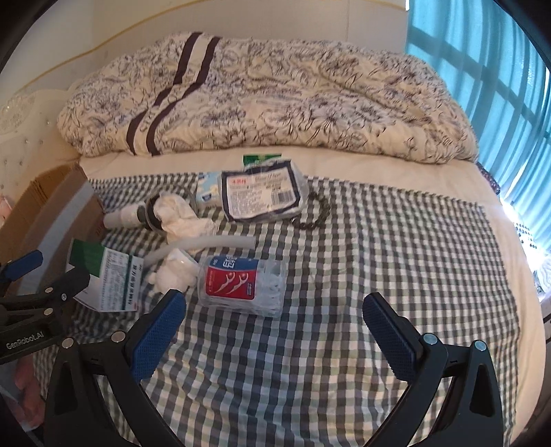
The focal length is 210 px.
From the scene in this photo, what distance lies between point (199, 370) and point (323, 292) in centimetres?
16.7

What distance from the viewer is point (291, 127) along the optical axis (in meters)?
0.41

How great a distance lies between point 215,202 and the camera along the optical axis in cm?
32.8

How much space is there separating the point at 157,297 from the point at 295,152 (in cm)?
38.6

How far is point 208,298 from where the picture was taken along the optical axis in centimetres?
20.1

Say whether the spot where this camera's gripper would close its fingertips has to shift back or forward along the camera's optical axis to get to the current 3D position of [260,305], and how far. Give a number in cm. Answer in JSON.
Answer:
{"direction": "forward", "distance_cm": 6.8}

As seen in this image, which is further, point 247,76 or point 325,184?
point 247,76

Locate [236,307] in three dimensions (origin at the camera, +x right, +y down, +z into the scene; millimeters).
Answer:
(-39, 77, 203)

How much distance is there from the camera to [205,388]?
0.557 feet

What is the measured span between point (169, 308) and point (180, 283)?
0.16m

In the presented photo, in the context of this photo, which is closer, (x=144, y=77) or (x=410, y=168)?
(x=410, y=168)

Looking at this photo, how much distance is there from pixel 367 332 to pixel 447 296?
0.463ft

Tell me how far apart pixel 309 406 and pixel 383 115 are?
0.55 m

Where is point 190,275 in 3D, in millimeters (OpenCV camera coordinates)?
(-102, 53, 238)

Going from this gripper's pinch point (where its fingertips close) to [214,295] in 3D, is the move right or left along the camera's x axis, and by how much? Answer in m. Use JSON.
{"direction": "left", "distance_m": 0.061}

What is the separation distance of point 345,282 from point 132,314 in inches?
11.11

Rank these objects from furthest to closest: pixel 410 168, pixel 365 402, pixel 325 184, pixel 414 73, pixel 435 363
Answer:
pixel 414 73
pixel 410 168
pixel 325 184
pixel 365 402
pixel 435 363

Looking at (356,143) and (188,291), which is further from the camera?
(356,143)

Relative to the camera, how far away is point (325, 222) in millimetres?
312

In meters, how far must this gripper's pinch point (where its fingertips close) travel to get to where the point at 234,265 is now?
0.09

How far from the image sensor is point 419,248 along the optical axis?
0.27 m

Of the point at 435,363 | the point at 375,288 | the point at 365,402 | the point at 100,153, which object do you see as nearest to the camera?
the point at 435,363

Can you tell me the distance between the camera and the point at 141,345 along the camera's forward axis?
0.06m

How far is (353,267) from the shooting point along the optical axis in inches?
9.73

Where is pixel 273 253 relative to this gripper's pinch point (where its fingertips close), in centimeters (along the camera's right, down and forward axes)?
(-0.3, -0.7, 15.3)

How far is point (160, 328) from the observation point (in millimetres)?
75

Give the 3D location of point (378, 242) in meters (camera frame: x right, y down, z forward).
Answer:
(0.149, 0.017, 0.280)
